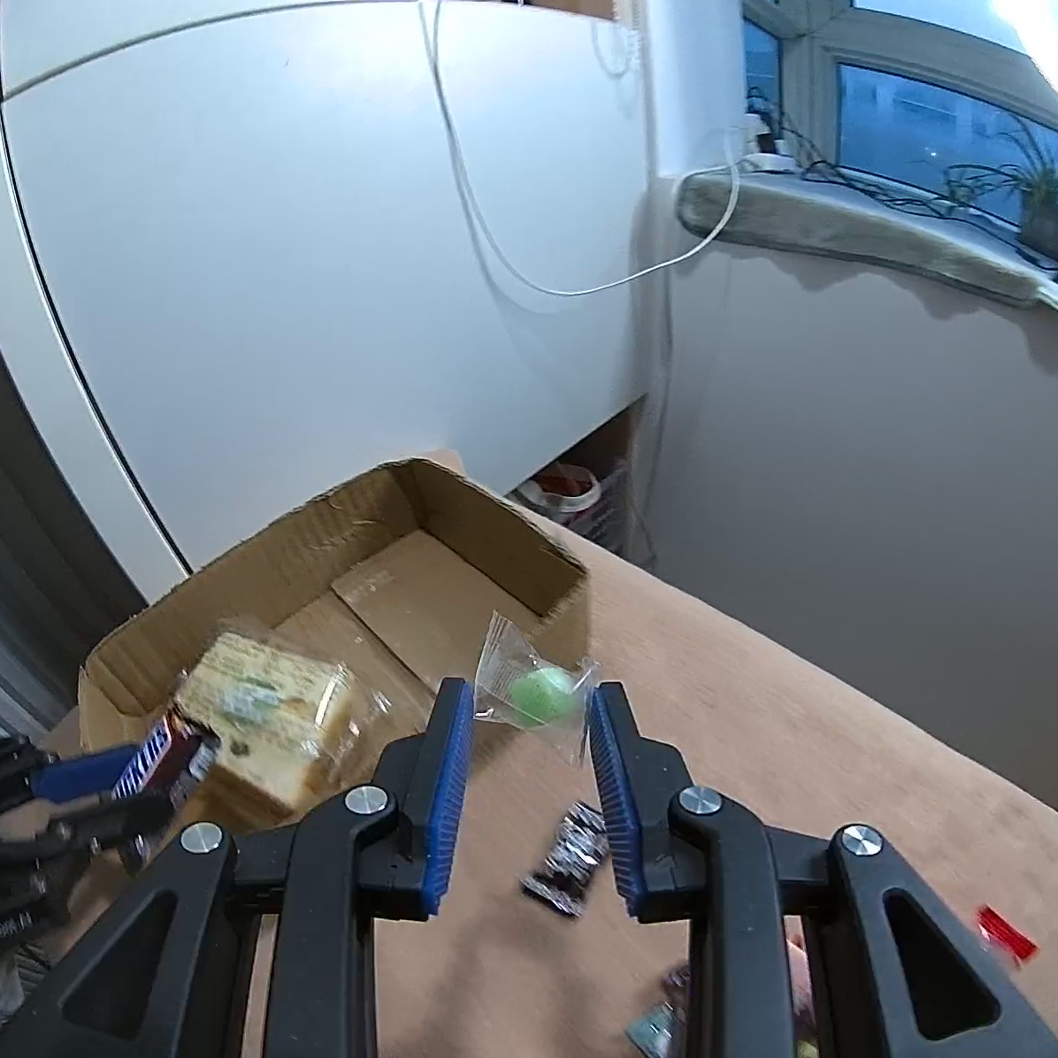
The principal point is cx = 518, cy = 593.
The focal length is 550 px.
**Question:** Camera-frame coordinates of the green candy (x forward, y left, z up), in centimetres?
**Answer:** (12.9, -0.5, -3.3)

